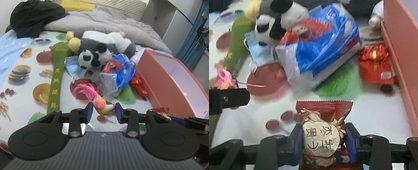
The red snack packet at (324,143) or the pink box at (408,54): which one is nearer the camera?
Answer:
red snack packet
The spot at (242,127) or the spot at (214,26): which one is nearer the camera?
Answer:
spot at (242,127)
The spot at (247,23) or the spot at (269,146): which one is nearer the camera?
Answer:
spot at (269,146)
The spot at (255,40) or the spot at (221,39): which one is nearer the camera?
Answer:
spot at (255,40)
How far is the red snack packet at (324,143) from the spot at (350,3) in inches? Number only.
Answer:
13.5
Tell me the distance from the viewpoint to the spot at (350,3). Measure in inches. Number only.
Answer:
15.3
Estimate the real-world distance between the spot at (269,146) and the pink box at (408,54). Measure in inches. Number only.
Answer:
8.2
